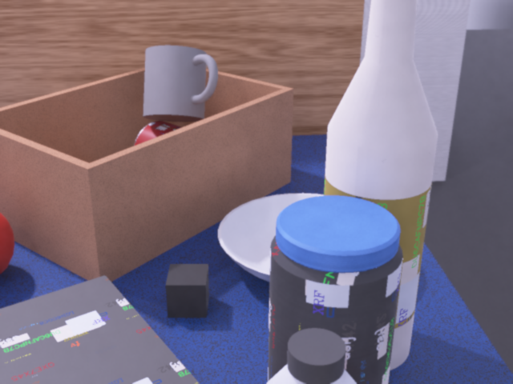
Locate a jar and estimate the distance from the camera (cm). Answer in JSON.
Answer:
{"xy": [336, 281], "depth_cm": 39.2}

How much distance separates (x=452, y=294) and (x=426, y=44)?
6.236 ft

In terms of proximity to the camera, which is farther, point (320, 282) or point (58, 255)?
point (58, 255)

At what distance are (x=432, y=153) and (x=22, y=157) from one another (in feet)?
1.255

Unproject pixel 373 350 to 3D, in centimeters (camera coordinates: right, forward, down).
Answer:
(7.3, 42.0, 9.9)

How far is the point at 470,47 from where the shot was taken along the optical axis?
4.585m

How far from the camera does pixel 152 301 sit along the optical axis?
60.4 centimetres

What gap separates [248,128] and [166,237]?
0.153m

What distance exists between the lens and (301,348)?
0.345 metres

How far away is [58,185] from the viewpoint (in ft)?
1.998

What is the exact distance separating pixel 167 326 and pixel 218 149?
211 mm

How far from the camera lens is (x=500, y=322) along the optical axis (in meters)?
1.800

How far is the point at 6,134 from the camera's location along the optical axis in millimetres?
643

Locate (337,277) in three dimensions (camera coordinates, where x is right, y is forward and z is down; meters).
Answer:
(0.047, 0.392, 0.050)

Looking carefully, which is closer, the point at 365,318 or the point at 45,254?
the point at 365,318

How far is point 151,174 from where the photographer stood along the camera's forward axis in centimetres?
63.5

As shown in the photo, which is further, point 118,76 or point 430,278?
point 118,76

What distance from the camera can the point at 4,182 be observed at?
2.198 ft
